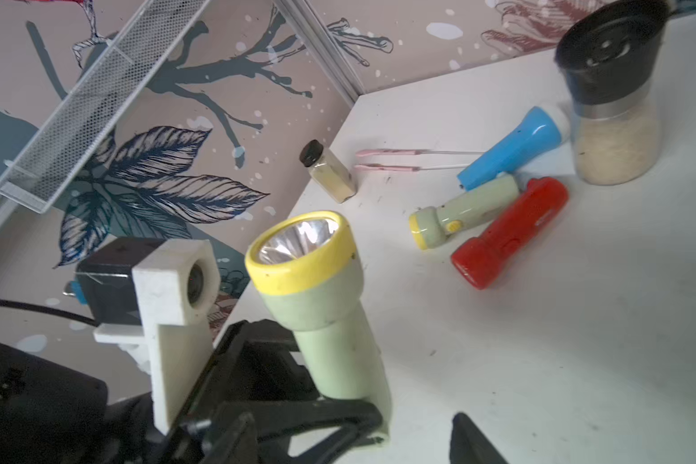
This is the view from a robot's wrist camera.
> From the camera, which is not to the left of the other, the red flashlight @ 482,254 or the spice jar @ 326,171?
The red flashlight
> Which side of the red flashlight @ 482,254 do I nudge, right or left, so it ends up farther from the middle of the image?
Left
